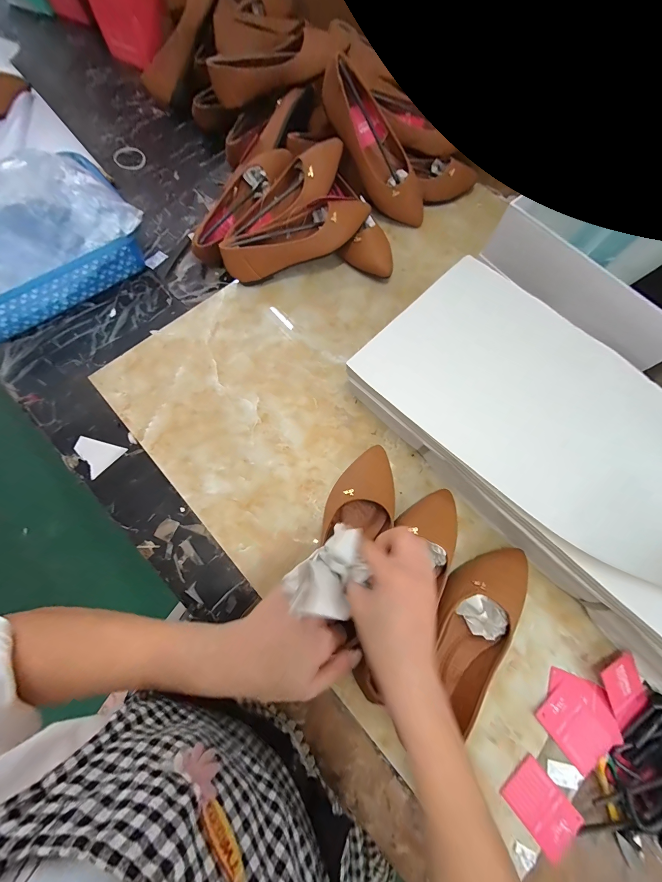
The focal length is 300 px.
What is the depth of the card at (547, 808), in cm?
32.1
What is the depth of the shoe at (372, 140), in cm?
50.6
